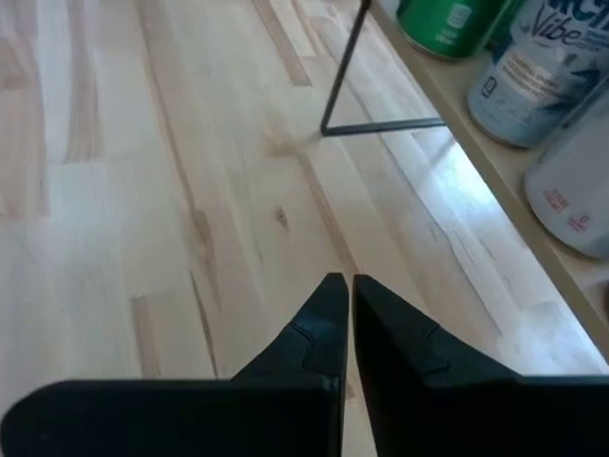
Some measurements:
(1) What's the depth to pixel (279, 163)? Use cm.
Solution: 39 cm from the camera.
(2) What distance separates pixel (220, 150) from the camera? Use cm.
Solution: The depth is 38 cm.
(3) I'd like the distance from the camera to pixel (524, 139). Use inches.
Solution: Maybe 9 in.
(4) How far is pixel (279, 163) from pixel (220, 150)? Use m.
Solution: Approximately 0.06 m.
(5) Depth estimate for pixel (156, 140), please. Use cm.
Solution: It's roughly 37 cm from the lens.
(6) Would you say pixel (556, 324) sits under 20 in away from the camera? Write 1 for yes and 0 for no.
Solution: 1
